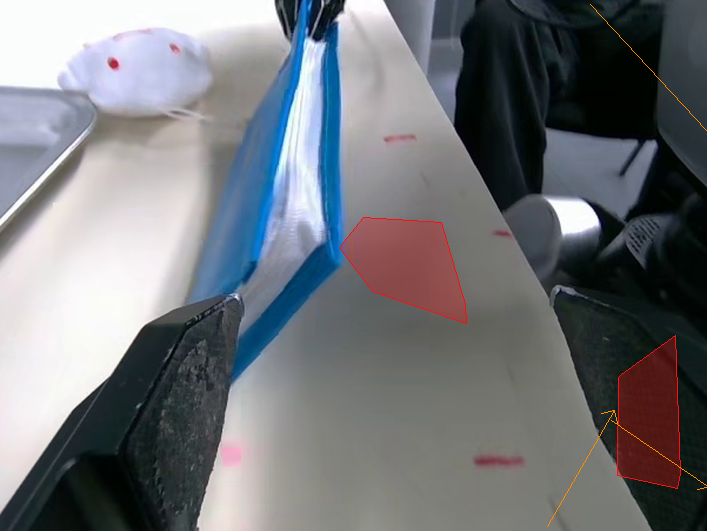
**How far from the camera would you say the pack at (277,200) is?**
0.132 m

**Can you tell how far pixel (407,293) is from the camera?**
0.201 m

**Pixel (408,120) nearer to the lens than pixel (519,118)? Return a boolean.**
True

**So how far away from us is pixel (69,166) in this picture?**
0.266 m

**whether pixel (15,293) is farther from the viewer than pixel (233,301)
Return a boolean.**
True

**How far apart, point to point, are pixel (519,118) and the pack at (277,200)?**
0.821 m

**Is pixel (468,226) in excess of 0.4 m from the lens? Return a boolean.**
False

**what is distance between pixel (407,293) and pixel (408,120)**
0.145 m

